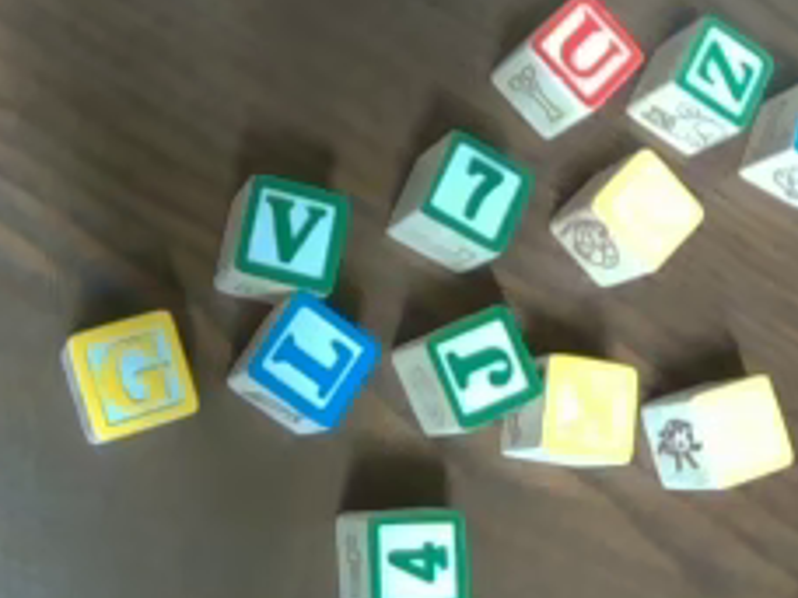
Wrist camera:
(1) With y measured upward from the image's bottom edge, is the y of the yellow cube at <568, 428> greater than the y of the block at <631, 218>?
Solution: No
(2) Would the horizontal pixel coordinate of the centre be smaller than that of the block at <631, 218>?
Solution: Yes
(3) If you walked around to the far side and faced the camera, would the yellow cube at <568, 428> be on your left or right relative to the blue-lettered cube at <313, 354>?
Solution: Left
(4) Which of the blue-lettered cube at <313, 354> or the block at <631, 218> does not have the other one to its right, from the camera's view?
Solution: The block
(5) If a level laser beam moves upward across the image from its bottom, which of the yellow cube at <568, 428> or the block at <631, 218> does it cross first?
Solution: The yellow cube
